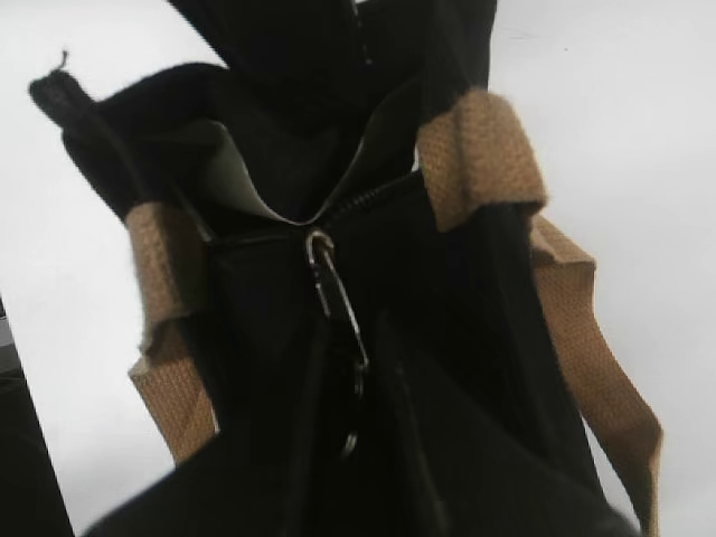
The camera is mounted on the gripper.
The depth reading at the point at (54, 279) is 33.3cm.
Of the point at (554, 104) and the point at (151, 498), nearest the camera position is the point at (151, 498).
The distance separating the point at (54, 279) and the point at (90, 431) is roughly 9.3cm.
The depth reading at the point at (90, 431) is 31.9cm.
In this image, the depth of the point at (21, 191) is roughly 34.2cm.
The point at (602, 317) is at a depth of 32.7cm.
